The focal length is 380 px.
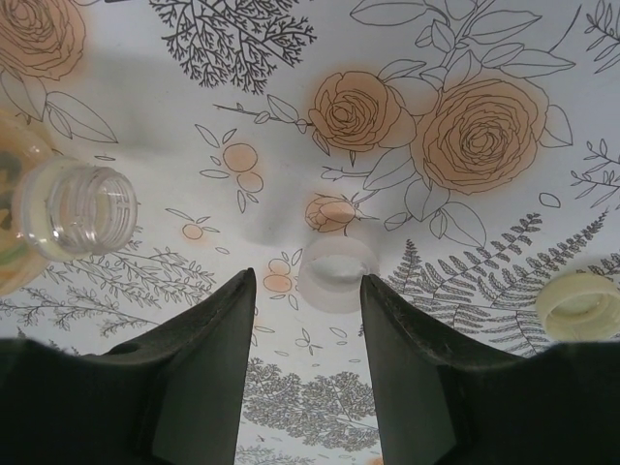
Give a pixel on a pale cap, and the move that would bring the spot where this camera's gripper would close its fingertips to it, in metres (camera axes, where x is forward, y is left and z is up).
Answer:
(336,274), offset (0.010, -0.012, 0.001)

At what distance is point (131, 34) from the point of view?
0.377 ft

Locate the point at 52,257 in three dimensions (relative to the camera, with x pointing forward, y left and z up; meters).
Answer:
(0.110, 0.076, -0.008)

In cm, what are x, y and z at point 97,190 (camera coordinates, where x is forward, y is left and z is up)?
(11.6, 6.6, 1.3)

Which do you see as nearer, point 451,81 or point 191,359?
point 191,359

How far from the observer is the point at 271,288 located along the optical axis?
172mm

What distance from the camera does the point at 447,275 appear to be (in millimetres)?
157

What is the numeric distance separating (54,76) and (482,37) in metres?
0.135

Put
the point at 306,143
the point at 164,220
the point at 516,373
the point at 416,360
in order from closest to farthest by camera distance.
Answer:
the point at 516,373, the point at 416,360, the point at 306,143, the point at 164,220

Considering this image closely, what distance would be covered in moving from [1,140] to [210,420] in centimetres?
12.1

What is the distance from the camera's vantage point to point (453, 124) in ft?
0.394

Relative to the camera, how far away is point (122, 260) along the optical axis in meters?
0.174

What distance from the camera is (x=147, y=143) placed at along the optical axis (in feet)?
0.448

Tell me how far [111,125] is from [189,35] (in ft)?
0.147

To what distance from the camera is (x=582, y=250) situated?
14.2 cm

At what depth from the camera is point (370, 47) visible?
0.110 meters

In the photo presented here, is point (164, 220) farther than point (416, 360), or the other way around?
point (164, 220)

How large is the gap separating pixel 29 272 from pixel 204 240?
0.062 metres
